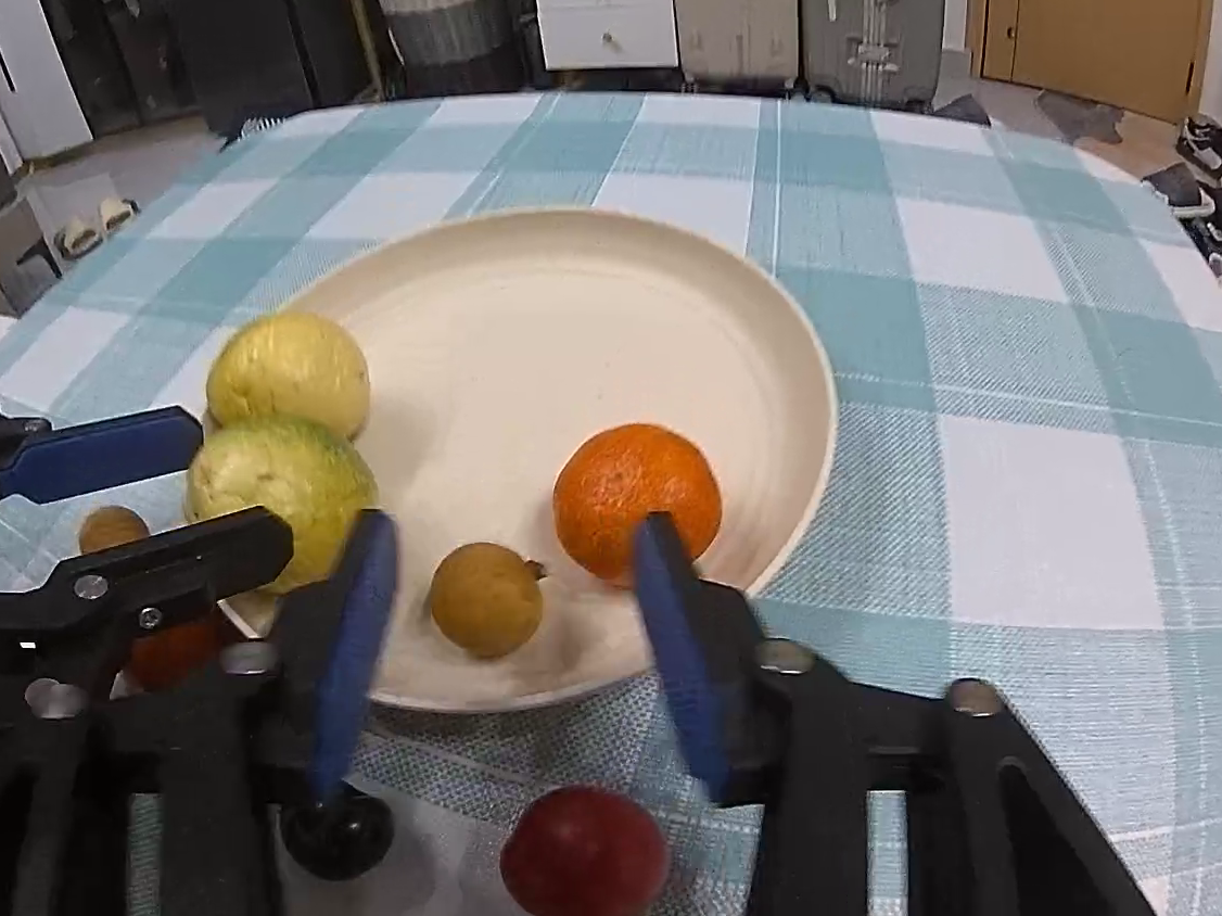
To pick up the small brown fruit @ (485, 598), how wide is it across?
My estimate is 31 millimeters.
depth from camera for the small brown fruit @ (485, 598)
It's about 160 millimeters away.
